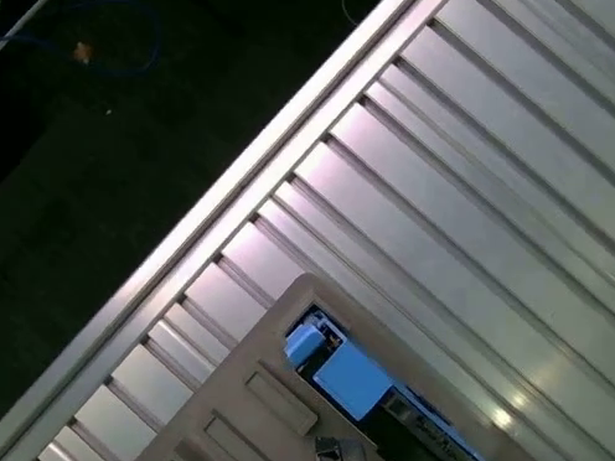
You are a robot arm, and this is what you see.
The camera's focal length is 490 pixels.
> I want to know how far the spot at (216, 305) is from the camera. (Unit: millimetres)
I'd say 354 mm.
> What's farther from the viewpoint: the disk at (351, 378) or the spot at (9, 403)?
The spot at (9, 403) is the farther one.
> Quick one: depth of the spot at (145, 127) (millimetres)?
Its depth is about 1186 mm.
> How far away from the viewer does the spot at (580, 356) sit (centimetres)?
It's 35.2 cm away.
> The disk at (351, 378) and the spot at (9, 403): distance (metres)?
Just about 1.224 m.
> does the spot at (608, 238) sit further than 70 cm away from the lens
No
